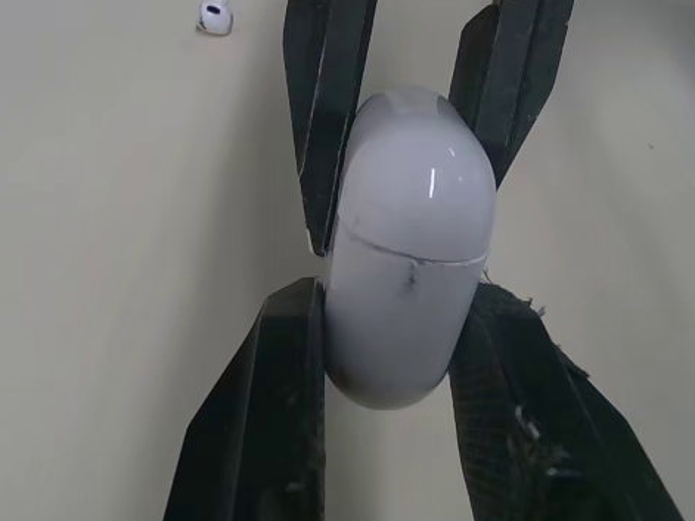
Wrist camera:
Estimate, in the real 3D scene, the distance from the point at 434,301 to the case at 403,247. 0.008m
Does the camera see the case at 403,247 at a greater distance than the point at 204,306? no
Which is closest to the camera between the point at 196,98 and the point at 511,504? the point at 511,504
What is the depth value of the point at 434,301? 0.072m
